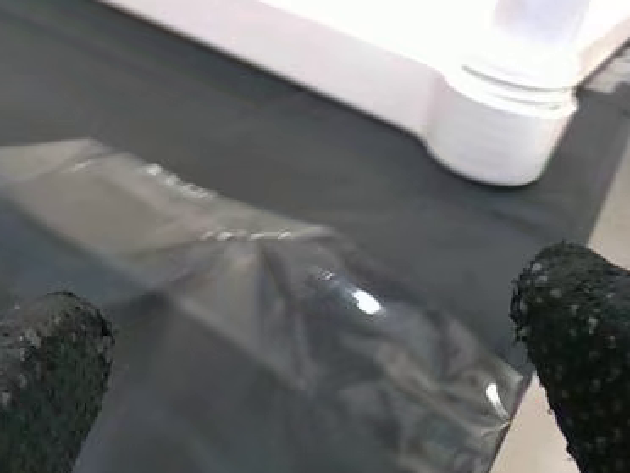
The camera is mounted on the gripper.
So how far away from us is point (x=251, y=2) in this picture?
0.347 m.
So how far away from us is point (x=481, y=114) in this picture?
0.286 m.
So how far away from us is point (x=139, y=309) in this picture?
0.206 m.
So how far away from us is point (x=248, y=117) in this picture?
0.325 m.
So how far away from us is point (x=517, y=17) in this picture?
0.273 m.
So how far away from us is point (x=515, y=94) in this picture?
0.278 m.
